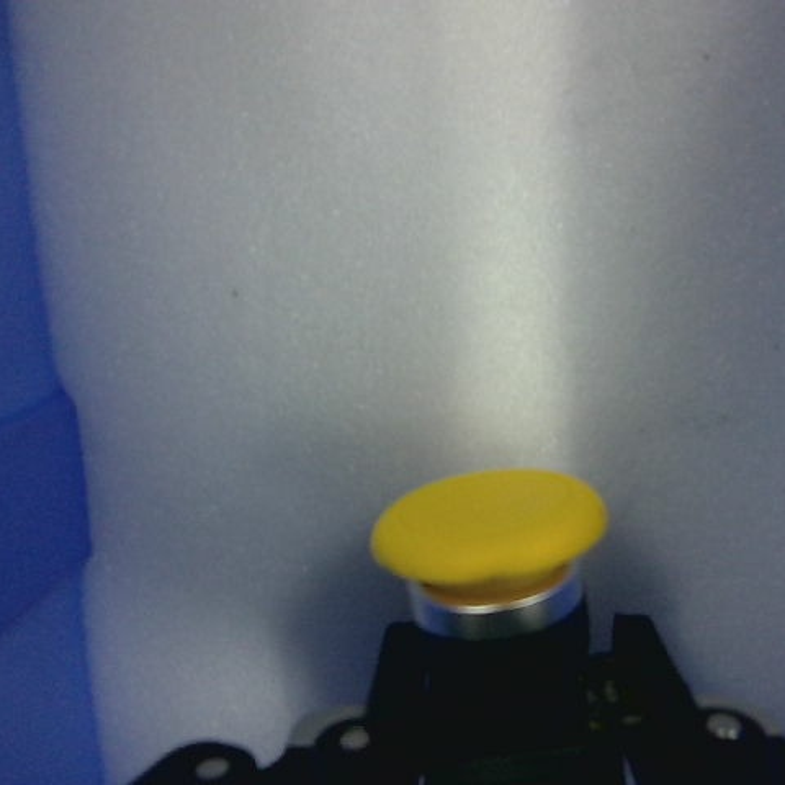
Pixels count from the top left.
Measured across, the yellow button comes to 0.040 m.
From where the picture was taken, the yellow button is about 0.127 m away.
